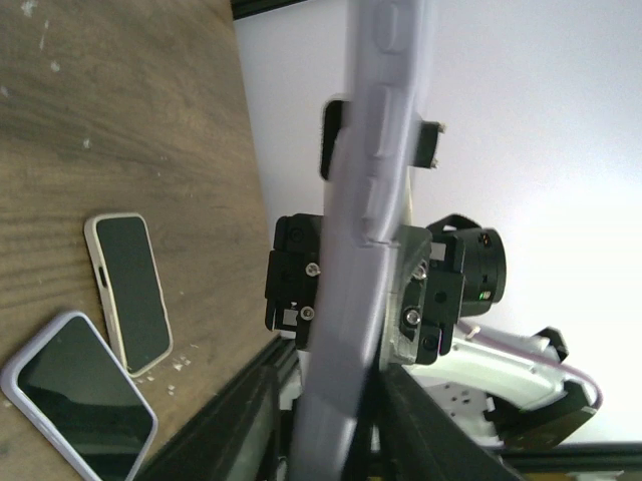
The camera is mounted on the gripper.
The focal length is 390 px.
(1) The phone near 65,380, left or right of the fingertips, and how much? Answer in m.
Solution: left by 0.195
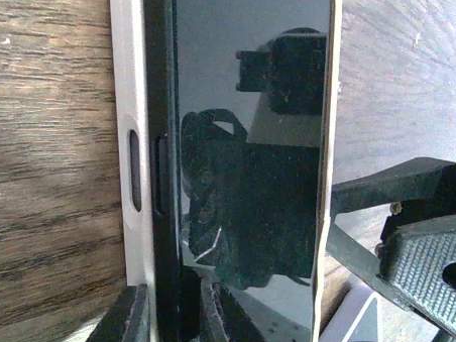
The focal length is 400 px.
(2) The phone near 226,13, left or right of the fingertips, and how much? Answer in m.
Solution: right by 0.012
